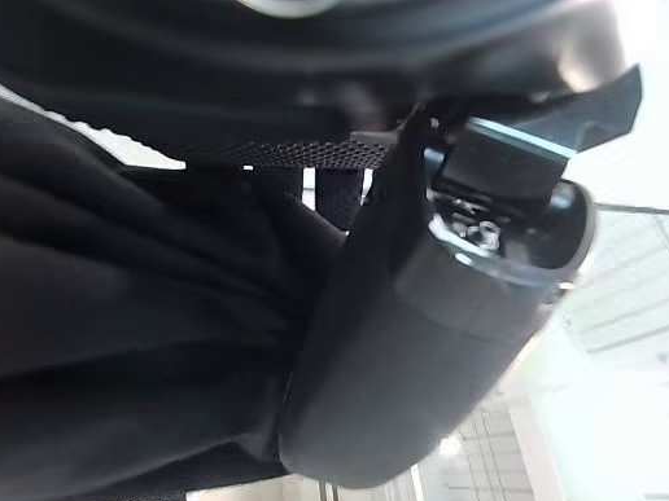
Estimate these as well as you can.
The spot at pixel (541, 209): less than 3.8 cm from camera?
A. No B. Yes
A
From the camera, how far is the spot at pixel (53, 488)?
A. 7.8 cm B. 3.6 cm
A
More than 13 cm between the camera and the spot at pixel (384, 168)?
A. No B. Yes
A
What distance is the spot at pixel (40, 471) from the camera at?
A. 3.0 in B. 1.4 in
A
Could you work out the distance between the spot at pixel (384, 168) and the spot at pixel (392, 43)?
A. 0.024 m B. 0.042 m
A
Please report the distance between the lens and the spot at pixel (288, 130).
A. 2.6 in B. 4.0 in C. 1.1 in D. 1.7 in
A
